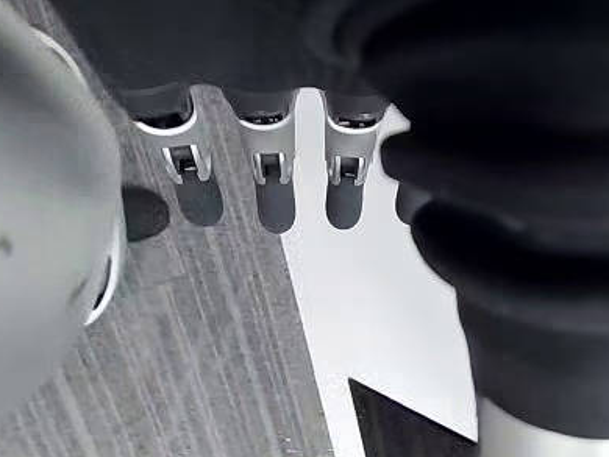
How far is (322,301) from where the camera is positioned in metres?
0.724

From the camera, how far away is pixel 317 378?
800 millimetres

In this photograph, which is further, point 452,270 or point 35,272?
point 35,272

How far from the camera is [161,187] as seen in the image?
26.31 inches

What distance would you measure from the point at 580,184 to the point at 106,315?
698 mm

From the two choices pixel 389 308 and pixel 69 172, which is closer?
pixel 69 172

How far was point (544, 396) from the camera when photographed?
5.8 centimetres

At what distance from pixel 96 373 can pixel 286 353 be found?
0.888ft

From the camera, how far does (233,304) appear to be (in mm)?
731

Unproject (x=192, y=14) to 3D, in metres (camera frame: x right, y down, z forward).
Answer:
(-0.015, -0.030, 0.072)

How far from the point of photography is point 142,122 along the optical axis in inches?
5.67

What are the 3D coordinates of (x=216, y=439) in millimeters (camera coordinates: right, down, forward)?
(-136, 329, 739)

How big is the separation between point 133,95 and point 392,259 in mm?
426

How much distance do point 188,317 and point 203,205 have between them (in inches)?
22.02

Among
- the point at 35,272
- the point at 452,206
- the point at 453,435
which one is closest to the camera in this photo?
the point at 452,206

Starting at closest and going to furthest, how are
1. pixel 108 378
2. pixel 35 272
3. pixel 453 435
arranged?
pixel 35 272 < pixel 453 435 < pixel 108 378

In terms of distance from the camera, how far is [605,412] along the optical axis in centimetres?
5.5

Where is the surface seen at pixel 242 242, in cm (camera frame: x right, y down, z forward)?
(-9.0, 2.2, 72.9)

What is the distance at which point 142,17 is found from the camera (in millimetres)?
75

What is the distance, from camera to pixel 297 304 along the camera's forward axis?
0.776m

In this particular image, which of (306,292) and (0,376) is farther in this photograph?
(306,292)

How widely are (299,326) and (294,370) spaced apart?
75 millimetres
